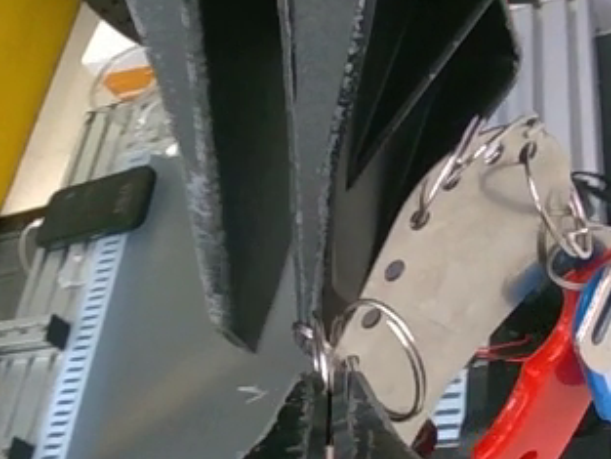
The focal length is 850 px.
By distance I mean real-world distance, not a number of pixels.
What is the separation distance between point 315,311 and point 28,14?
108.78 inches

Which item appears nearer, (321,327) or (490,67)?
(321,327)

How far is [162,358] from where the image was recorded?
0.744 m

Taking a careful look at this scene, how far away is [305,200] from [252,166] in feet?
0.084

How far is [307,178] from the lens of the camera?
0.503 ft

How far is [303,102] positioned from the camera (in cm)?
15.1

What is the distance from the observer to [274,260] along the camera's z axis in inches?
7.39

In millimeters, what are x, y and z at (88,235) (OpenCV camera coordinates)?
(-223, 8, 881)

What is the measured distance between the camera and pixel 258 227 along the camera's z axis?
181mm

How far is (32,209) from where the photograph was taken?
7.972 feet

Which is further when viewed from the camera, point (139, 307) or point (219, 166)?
point (139, 307)

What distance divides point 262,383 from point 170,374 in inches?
3.88

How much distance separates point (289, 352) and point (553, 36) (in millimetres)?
355

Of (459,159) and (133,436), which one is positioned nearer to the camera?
(459,159)

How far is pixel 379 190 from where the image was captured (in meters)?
0.166

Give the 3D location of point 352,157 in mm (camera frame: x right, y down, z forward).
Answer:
(9, -13, 156)

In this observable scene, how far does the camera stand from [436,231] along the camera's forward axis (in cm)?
17.5
